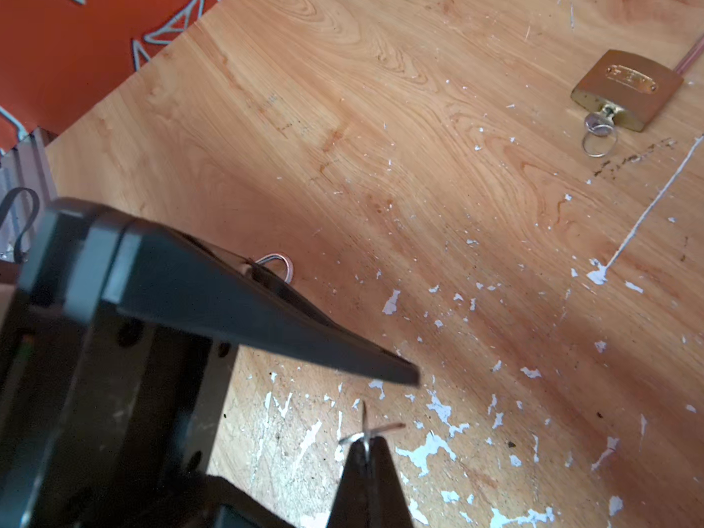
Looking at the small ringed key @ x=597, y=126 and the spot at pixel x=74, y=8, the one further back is the spot at pixel x=74, y=8.
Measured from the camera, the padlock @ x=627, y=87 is 239 mm away.
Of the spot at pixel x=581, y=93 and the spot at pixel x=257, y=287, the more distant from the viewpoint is the spot at pixel x=581, y=93.
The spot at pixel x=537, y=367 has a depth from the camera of 209 mm.
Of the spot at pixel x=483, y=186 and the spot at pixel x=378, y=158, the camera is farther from the spot at pixel x=378, y=158.
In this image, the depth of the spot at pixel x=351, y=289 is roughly 268 mm.
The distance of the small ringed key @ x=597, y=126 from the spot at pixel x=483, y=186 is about 92 mm.
